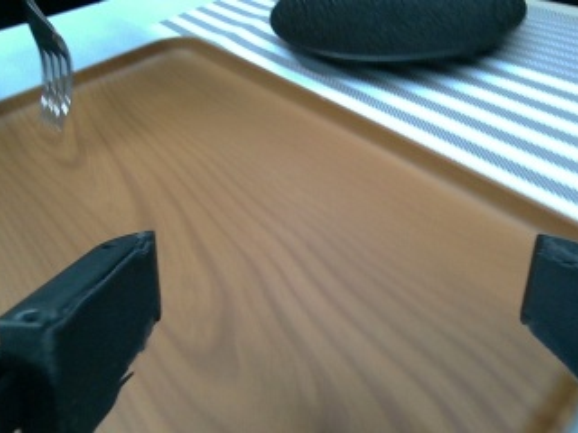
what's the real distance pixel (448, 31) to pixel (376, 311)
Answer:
0.257 m
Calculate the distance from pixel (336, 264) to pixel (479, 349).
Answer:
0.065 m
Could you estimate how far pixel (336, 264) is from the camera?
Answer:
0.176 m
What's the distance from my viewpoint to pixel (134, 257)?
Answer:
0.075 m
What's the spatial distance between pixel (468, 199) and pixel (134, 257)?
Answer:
0.168 m
